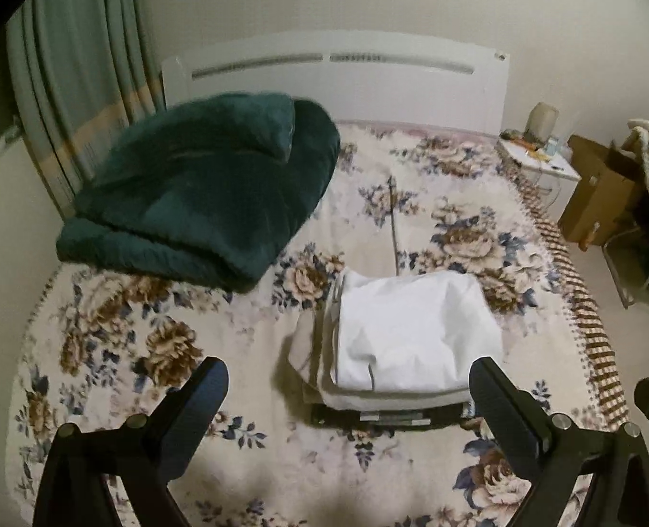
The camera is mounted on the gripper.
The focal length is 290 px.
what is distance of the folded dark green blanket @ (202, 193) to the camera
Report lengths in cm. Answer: Somewhere near 67.5 cm.
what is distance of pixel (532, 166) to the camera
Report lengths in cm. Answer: Somewhere near 109.4 cm.
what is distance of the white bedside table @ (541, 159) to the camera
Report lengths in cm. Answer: Somewhere near 113.7 cm.
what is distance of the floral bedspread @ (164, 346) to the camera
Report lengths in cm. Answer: Somewhere near 56.2 cm.
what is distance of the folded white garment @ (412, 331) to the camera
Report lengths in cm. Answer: Somewhere near 35.8 cm.
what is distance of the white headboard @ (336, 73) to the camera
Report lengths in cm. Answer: Somewhere near 118.2 cm.
